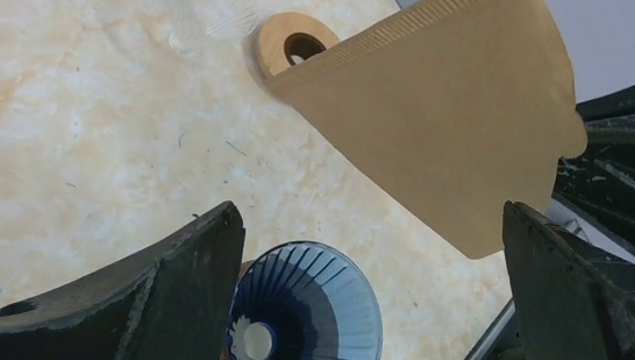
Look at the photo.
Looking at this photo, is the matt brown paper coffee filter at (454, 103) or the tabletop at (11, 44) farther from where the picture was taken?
the tabletop
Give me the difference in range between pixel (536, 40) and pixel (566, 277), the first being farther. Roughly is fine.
1 in
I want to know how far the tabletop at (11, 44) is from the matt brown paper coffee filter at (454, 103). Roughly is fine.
17 in
